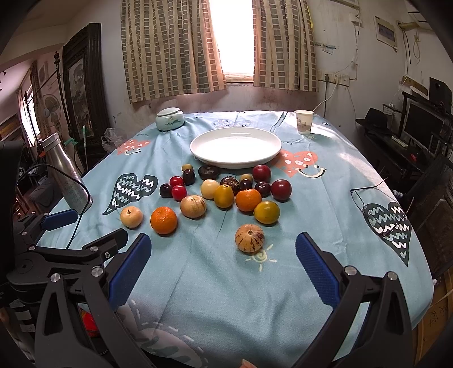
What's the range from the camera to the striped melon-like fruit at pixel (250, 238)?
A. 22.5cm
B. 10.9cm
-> A
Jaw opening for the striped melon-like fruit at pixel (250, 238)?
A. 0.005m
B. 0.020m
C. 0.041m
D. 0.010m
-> C
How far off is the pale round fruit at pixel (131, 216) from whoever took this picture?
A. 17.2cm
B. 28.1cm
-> B
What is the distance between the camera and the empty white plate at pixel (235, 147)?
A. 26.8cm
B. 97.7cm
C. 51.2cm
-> C
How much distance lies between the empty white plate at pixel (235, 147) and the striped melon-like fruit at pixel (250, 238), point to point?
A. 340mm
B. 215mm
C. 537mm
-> A
